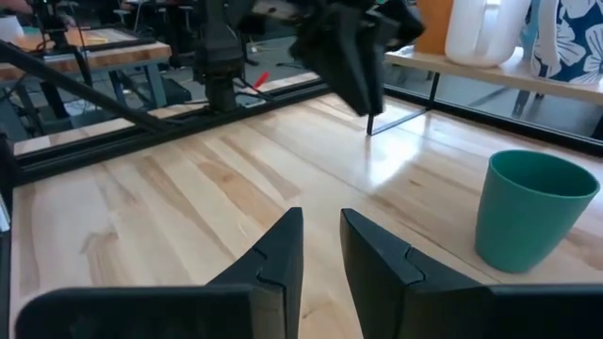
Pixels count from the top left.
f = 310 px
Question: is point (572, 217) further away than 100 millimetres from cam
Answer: yes

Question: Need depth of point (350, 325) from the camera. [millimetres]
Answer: Point (350, 325) sits about 253 millimetres away.

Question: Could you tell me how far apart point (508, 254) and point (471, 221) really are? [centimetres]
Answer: Best guess: 7.9 centimetres.

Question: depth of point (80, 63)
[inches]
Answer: Approximately 47.1 inches.

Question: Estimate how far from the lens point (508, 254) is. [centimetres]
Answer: Close to 28.3 centimetres.

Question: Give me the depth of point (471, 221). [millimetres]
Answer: About 360 millimetres from the camera.

